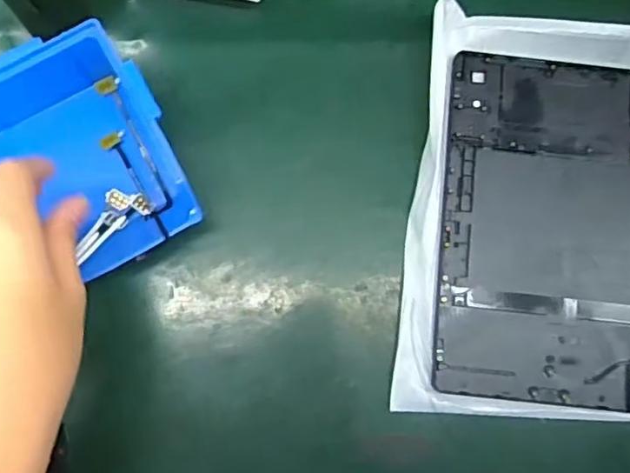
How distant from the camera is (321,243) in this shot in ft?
1.30

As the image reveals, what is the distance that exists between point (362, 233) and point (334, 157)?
56 mm

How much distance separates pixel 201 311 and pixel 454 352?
0.557 feet

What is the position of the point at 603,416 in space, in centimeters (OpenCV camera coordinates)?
(18.4, 11.5, 38.3)

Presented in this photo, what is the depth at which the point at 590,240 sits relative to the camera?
406mm

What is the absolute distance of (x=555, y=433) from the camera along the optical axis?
38.5 cm

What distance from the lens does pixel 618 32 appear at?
0.41 meters

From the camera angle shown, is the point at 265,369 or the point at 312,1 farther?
the point at 312,1

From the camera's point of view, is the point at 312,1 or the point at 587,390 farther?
the point at 312,1

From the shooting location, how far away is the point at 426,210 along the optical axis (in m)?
0.39

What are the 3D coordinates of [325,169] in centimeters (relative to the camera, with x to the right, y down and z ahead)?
(0.7, -4.7, 40.3)

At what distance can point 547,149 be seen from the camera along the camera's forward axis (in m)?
0.41

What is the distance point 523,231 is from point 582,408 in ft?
0.39

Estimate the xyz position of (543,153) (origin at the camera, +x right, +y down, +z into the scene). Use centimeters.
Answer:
(15.8, -5.8, 41.2)

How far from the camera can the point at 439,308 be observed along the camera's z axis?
15.40 inches

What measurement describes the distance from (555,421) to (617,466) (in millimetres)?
52

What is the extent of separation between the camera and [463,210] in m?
0.40

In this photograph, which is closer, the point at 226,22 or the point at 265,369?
the point at 265,369

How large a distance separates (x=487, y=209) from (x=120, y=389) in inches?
10.84

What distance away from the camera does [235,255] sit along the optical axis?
39.4 centimetres

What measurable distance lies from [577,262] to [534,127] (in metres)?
0.10
